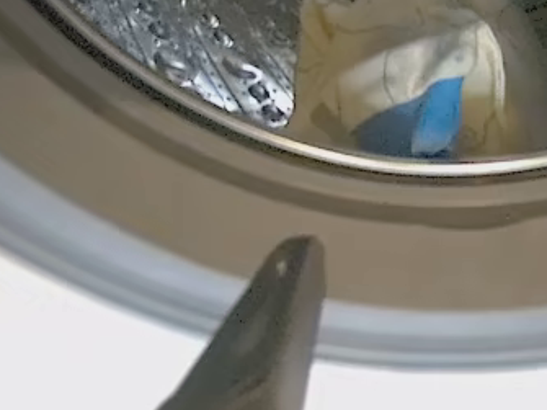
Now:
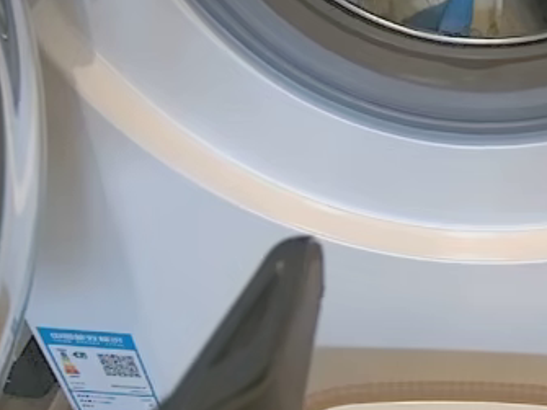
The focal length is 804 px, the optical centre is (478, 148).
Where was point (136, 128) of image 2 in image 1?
out of view
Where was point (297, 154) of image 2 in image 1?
hidden
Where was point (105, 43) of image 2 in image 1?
out of view
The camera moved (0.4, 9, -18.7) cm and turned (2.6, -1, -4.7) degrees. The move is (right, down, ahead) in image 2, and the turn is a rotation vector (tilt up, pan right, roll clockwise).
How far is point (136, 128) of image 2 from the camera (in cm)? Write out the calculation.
In image 1: out of view, so can't triangulate
Depth ≈ 43.4 cm
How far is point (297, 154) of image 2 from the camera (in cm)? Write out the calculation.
In image 1: hidden, so can't triangulate
Depth ≈ 45.9 cm
